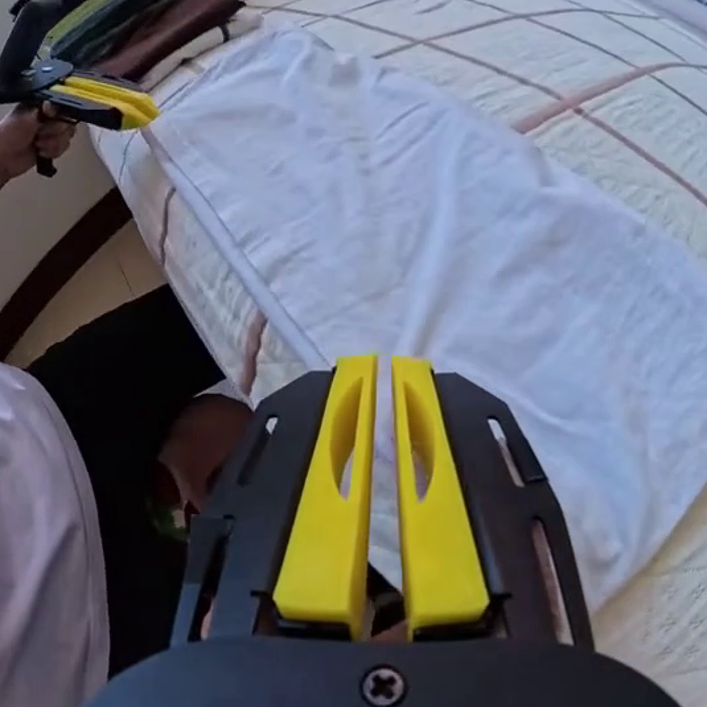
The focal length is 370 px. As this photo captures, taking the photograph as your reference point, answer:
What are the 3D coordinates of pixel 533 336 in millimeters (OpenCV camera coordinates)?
(91, -11, 177)

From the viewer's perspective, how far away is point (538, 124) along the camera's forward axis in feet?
0.849

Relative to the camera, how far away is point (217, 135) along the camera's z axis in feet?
0.992

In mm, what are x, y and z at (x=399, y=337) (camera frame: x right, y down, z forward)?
(24, -9, 195)

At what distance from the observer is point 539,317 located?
17.9 cm

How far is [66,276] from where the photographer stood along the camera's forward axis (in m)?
1.247

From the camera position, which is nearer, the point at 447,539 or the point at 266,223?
the point at 447,539

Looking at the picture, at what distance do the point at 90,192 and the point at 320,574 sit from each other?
155.4 cm

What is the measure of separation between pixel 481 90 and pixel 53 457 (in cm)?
51.1

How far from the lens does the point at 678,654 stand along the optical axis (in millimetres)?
106

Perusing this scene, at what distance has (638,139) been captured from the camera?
0.244 m

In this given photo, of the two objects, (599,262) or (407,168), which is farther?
(407,168)

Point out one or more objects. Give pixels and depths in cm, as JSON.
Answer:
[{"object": "folded white shirt", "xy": [444, 266], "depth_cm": 20.3}]

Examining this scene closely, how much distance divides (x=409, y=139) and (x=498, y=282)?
138 millimetres

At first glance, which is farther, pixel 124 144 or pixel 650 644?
pixel 124 144

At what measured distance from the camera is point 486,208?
212mm

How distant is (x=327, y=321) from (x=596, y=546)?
0.184 metres

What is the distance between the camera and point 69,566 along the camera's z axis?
0.735 feet
